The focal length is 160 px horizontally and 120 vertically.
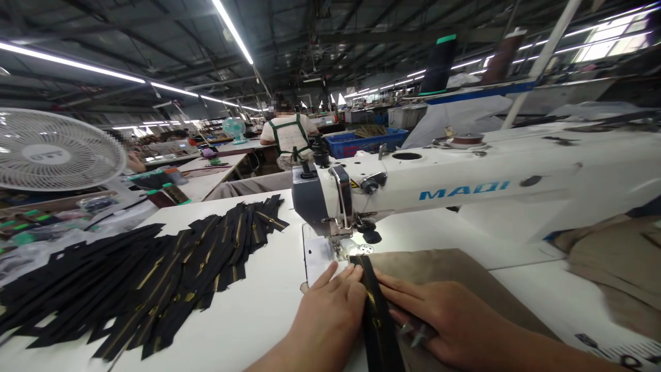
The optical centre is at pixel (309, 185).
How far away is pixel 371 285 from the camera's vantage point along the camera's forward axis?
0.760 ft

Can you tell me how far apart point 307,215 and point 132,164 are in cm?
238.3

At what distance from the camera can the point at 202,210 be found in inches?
20.72

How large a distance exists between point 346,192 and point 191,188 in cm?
105.3

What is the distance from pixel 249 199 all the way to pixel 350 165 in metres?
0.439

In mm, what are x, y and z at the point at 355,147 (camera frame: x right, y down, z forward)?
(409, -456, 1445)

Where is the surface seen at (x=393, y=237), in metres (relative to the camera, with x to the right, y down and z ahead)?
(0.163, 0.134, 0.315)

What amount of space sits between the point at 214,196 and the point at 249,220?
0.489 meters

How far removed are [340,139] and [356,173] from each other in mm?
1724

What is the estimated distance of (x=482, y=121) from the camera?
0.701 m

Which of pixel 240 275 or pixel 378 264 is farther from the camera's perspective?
pixel 240 275

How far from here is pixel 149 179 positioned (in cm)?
92.6

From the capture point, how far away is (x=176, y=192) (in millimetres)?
708

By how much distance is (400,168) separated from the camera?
0.556 feet

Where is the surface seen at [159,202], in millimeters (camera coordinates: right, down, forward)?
(-600, 83, 640)

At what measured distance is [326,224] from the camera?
207 millimetres

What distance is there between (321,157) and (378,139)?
4.844 ft

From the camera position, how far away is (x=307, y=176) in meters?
0.177

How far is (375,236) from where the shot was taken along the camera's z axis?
18.8cm
